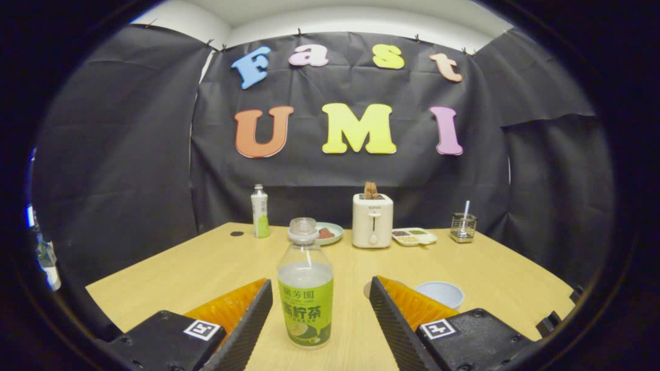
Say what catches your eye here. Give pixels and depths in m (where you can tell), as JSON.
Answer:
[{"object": "juice bottle", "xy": [305, 284], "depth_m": 0.161}, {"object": "small dish", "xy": [329, 233]}, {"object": "pale wooden counter", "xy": [201, 266], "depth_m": 0.391}, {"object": "divided tray", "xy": [413, 236], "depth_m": 0.613}, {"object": "round brown coaster", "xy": [368, 289]}, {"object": "cream toaster", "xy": [372, 220], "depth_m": 0.560}]

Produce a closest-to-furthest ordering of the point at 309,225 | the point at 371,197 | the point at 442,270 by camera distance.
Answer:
the point at 309,225
the point at 442,270
the point at 371,197

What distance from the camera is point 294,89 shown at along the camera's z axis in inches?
36.01

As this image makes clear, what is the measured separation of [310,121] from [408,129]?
471 mm

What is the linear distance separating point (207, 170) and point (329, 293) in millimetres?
991

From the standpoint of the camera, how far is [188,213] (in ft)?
2.746

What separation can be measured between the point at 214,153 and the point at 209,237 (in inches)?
19.34

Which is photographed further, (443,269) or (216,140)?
(216,140)

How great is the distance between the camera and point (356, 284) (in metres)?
0.354

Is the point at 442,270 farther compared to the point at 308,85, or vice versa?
the point at 308,85

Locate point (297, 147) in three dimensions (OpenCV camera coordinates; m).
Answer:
(-0.147, -0.203, 0.897)

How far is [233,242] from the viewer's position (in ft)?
2.013

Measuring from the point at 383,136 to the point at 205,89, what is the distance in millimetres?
1048

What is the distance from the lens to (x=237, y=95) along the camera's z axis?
932 mm

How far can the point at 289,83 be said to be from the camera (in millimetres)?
918

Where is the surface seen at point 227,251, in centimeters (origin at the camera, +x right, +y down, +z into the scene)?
(-31.5, 22.7, 51.8)

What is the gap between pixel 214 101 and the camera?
87.4cm

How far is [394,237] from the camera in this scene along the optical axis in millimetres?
624
